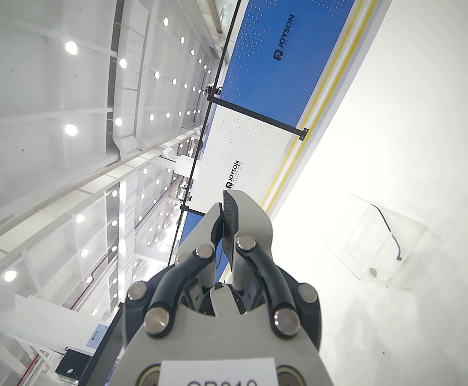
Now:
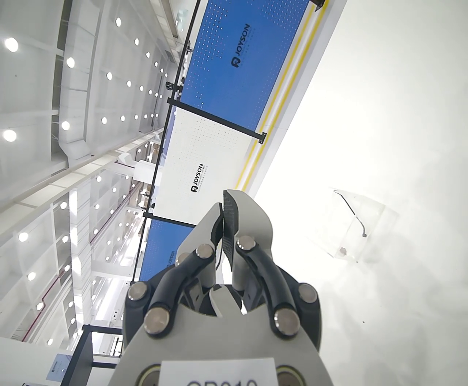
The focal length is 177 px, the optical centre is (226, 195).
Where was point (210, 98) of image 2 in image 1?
[248, 95]
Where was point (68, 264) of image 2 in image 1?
[116, 245]
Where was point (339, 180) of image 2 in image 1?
[377, 191]
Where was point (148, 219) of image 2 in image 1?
[184, 211]
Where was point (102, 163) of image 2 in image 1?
[148, 157]
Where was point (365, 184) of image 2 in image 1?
[407, 199]
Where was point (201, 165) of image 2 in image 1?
[237, 162]
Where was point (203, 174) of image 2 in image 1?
[238, 171]
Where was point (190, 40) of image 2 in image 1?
[232, 35]
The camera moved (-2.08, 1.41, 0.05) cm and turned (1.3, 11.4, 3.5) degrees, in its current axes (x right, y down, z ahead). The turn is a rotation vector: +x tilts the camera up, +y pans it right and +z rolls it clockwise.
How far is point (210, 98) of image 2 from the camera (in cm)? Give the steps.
In image 1: (248, 95)
Lens distortion: small
Corrected for the turn = (248, 95) rotated by (-1.3, -11.4, -3.5) degrees = (207, 100)
Parallax in x = 207 - 210 = -3 px, too small to triangulate
Depth by eye ~ 179.7 cm
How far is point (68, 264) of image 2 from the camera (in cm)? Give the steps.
In image 1: (116, 245)
Lens distortion: small
Corrected for the turn = (116, 245) rotated by (-1.3, -11.4, -3.5) degrees = (63, 267)
Parallax in x = 63 - 68 = -5 px, too small to triangulate
Depth by eye ~ 452.7 cm
